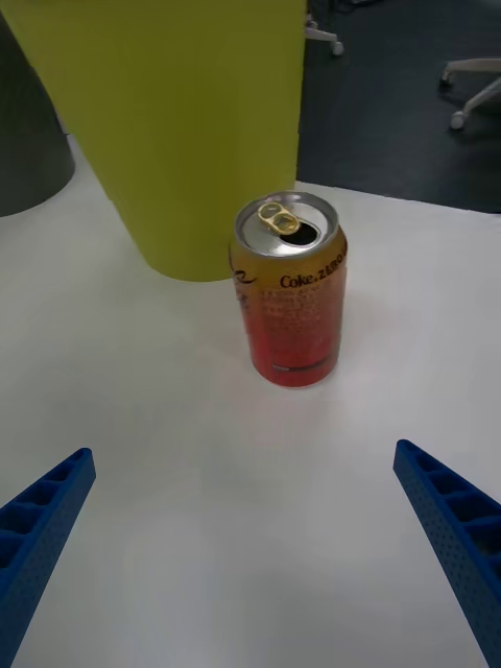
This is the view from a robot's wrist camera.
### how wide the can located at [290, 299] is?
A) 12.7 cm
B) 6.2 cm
B

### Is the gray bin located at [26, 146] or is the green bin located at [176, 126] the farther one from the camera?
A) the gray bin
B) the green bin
A

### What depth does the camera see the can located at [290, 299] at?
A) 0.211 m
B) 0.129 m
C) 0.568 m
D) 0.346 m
A

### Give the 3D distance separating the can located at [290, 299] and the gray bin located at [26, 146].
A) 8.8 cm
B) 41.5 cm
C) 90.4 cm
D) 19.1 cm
B

